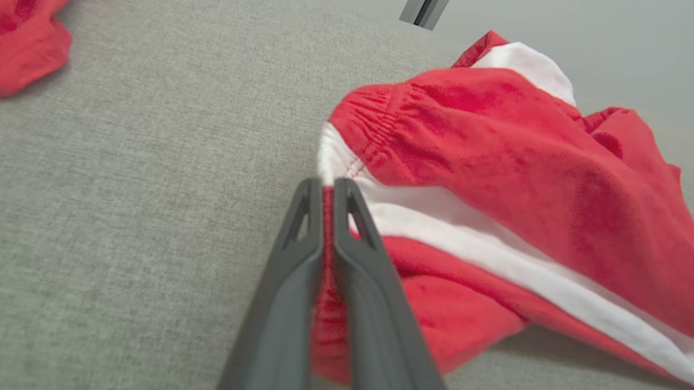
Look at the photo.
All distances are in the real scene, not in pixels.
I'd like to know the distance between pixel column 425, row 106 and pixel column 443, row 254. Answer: 5.4 centimetres
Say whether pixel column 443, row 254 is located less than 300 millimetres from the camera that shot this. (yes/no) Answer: yes
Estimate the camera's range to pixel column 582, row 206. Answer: 14.8 centimetres
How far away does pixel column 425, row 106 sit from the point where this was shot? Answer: 14.3 centimetres
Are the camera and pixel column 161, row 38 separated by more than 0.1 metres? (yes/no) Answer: yes
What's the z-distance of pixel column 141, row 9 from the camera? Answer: 22.9 centimetres
